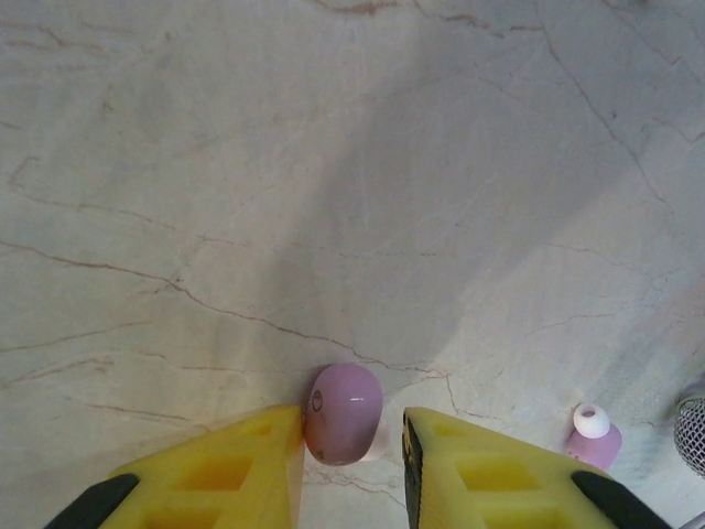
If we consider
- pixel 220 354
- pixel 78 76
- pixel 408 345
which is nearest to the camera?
pixel 78 76

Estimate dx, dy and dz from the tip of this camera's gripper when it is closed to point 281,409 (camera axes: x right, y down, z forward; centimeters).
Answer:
(-1.5, -0.6, -0.6)

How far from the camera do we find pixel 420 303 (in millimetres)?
103

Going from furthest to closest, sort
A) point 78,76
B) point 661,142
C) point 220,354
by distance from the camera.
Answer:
point 661,142
point 220,354
point 78,76

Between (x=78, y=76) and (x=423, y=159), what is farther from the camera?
(x=423, y=159)

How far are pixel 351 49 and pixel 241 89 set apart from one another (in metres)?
0.021

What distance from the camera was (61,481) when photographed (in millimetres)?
73

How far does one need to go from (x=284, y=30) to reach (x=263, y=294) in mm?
45

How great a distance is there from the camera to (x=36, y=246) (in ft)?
0.197

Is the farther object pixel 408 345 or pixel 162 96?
pixel 408 345

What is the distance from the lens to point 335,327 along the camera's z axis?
9.2 centimetres

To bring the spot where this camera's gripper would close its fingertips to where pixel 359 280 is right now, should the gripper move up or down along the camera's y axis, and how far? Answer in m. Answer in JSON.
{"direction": "up", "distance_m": 0.032}

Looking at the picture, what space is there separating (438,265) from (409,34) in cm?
4.9

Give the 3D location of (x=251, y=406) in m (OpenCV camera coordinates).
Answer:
(-0.019, 0.028, 0.088)

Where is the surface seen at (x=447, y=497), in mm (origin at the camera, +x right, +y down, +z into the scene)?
(14, 31, 58)

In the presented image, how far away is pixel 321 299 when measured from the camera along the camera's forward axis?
88mm

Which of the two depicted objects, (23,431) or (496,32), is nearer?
(23,431)

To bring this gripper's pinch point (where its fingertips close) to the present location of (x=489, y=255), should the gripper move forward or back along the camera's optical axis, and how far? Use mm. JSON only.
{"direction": "forward", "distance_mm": 17}

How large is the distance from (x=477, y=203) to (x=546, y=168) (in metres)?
0.025

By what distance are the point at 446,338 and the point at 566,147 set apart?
0.059m

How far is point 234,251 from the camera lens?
0.247 ft

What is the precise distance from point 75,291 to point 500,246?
0.093 meters

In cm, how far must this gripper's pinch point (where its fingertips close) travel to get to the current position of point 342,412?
1.1

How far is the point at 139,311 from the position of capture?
70mm

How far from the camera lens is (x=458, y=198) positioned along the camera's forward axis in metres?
0.098

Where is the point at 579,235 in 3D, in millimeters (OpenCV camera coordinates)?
(69, -9, 128)

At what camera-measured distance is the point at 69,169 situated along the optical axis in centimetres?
5.9
